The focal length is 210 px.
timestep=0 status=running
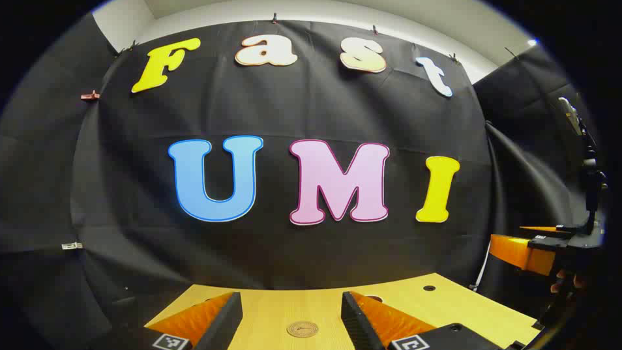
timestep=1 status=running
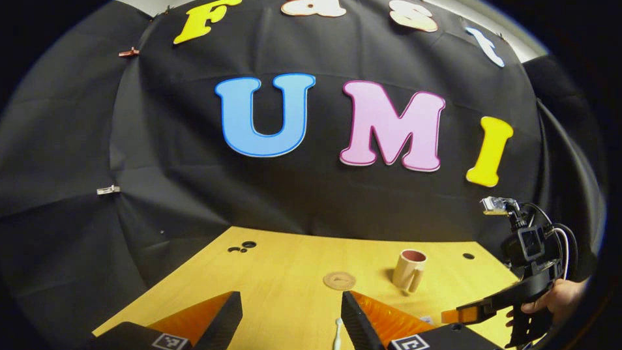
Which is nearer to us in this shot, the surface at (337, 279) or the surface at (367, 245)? surface at (337, 279)
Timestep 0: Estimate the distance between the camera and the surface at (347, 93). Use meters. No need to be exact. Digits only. 0.75
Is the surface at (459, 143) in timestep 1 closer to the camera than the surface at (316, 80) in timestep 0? yes
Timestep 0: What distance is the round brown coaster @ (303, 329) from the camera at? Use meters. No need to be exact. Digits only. 0.43
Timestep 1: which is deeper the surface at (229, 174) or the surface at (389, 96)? surface at (229, 174)
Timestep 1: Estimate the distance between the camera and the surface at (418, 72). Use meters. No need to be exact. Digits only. 0.59
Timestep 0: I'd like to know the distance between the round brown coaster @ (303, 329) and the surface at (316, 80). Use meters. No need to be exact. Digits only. 0.96
